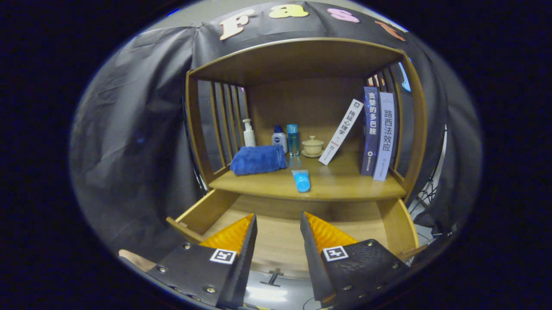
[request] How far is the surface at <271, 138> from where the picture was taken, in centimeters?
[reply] 64.3 cm
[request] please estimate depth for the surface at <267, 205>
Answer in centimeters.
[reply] 43.8 cm
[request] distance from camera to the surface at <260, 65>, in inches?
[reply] 12.7 in
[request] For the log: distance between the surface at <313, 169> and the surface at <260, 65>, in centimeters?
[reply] 40.3 cm
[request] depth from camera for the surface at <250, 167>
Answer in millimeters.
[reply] 413 mm
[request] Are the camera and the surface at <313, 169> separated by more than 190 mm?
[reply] Yes
